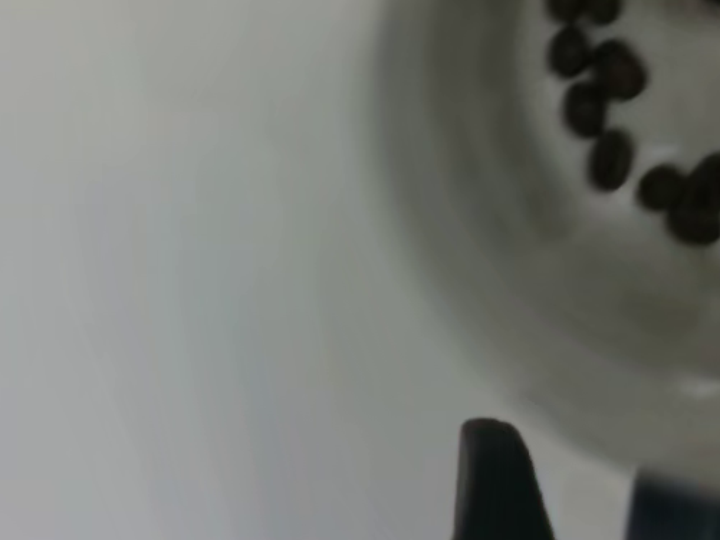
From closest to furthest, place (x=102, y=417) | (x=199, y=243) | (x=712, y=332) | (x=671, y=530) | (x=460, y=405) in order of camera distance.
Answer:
(x=671, y=530) → (x=712, y=332) → (x=460, y=405) → (x=199, y=243) → (x=102, y=417)

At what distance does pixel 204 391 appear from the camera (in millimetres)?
264

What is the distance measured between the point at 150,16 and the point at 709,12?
0.14 metres

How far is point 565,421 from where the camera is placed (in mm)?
190

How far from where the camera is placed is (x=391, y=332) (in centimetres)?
22.6

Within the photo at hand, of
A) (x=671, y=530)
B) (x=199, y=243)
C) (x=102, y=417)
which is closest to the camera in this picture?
(x=671, y=530)

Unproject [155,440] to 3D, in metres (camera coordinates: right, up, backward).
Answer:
(-0.065, -0.055, -0.280)

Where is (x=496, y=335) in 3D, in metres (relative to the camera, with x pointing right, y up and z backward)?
(0.030, -0.014, -0.192)

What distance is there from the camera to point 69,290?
277 mm

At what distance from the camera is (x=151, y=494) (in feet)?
0.95

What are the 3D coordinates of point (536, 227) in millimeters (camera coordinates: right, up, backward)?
(39, 9, -197)

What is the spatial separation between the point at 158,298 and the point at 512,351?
0.12 meters

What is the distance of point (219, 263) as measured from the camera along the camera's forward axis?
246 mm

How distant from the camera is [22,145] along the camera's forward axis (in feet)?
0.87

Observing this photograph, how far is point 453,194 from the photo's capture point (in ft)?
0.62

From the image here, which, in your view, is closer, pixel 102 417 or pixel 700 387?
pixel 700 387

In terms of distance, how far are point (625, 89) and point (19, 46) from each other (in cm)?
17.0

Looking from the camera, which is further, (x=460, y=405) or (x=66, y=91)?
(x=66, y=91)

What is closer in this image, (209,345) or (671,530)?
(671,530)

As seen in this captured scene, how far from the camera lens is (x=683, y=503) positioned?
0.16 metres

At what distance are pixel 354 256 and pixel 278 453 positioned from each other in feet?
0.23

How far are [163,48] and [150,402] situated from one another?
0.363ft

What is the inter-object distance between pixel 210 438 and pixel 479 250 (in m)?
0.12
